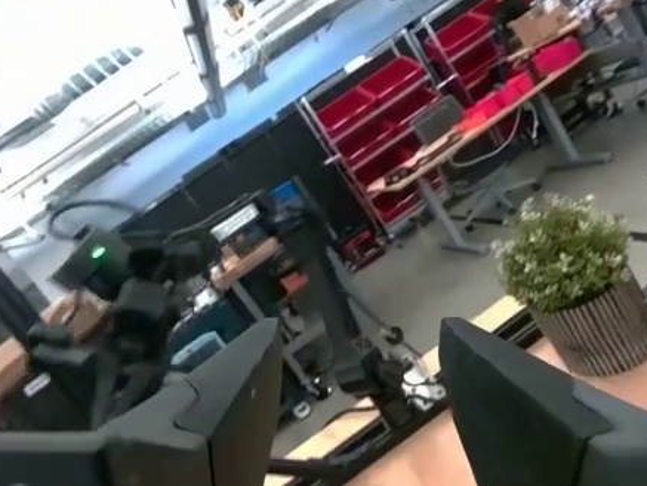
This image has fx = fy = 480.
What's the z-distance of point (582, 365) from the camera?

0.64 m

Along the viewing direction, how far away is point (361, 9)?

4.83 m

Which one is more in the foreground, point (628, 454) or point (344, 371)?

point (628, 454)

